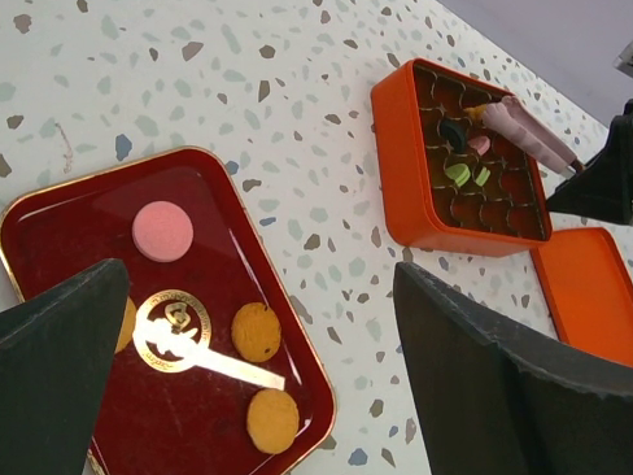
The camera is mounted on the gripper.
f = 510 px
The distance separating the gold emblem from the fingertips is 22.5 cm.
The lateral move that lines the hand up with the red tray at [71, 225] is 13.6 cm to the left.
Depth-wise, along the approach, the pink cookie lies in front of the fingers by 14.1 cm.
